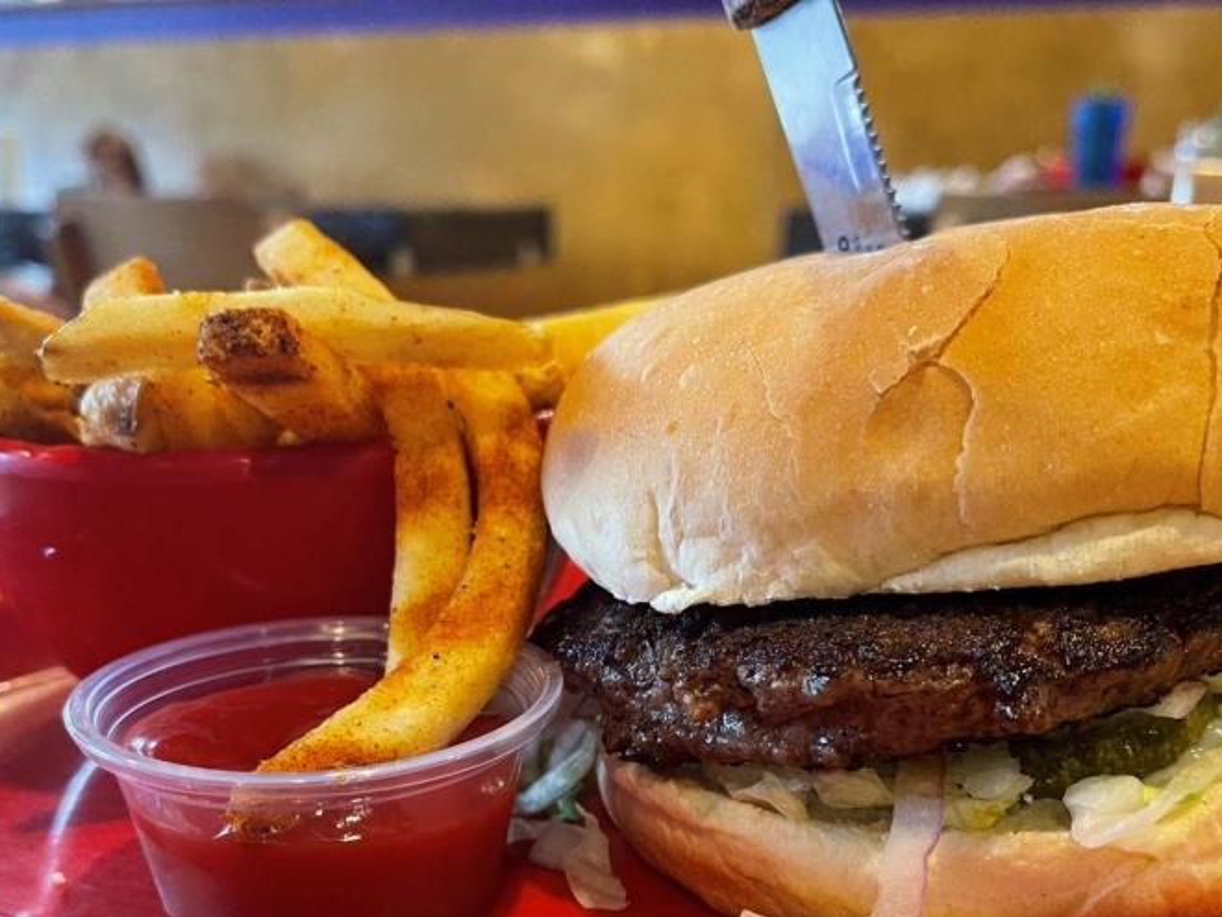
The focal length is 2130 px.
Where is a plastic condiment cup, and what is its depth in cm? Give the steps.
Pixel: (313, 825)
Endpoints: (76, 743), (502, 854)
Apparent span = √((502 - 76)² + (854 - 743)²) = 440 px
Physical span ≈ 5.9 cm
Distance = focal length · physical span / apparent span = 2130 · 5.9 / 440 = 28.6 cm
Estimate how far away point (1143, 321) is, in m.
0.27
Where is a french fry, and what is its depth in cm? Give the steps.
Pixel: (313, 314)
Endpoints: (47, 339), (543, 336)
Apparent span = √((543 - 47)² + (339 - 336)²) = 496 px
Physical span ≈ 7.2 cm
Distance = focal length · physical span / apparent span = 2130 · 7.2 / 496 = 30.9 cm
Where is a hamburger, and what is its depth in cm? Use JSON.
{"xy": [1010, 577], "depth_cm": 27.2}
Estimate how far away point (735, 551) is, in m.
0.28
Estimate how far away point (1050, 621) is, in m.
0.27
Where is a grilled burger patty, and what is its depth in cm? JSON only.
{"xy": [911, 664], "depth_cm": 27.2}
